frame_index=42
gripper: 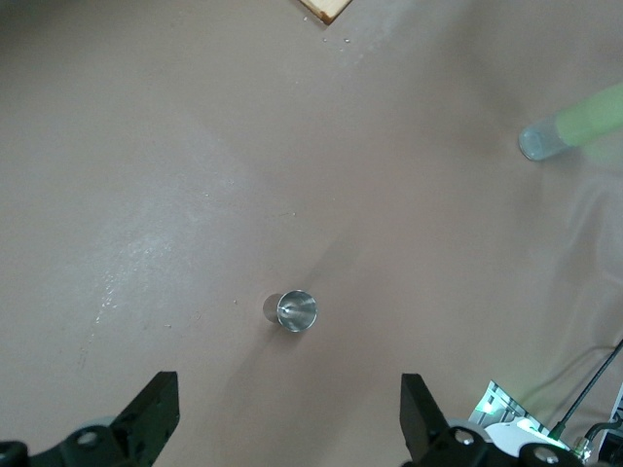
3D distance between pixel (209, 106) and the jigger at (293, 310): 0.329 m
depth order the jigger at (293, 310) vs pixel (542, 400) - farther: pixel (542, 400)
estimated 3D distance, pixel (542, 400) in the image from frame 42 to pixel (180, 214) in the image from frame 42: 0.684 m
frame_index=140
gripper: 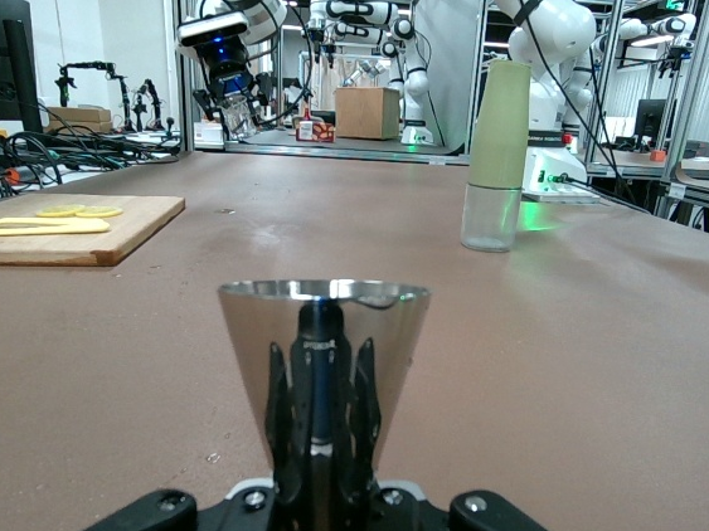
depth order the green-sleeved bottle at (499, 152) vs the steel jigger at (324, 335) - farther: the green-sleeved bottle
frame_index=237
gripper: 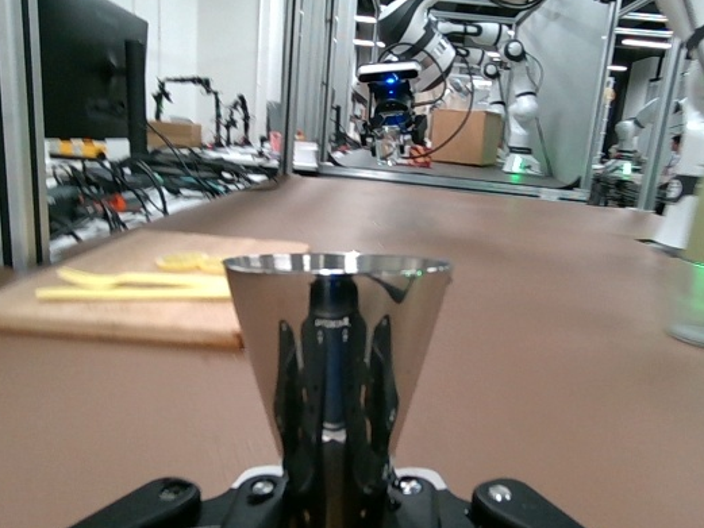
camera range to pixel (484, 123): 3.160 m
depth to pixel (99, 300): 0.471 m
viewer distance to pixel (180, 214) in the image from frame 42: 0.524 m
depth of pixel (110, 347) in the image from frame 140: 0.337 m
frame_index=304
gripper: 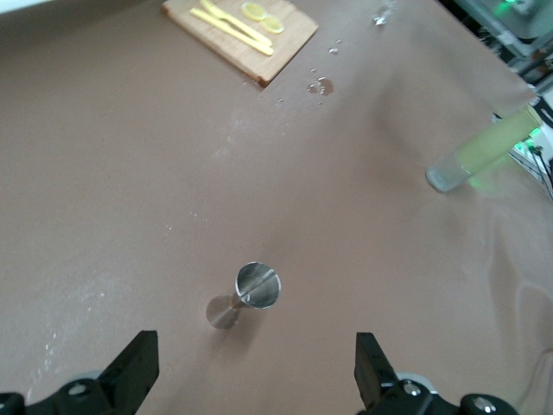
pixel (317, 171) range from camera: 0.617 m
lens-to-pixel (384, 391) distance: 0.111 m
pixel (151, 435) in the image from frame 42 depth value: 0.125 m
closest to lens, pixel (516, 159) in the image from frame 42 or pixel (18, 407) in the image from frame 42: pixel (18, 407) in the image from frame 42
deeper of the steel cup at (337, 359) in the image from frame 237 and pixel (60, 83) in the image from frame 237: pixel (60, 83) in the image from frame 237
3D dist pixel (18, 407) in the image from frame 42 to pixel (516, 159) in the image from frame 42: 0.864 m
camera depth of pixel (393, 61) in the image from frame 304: 1.003 m
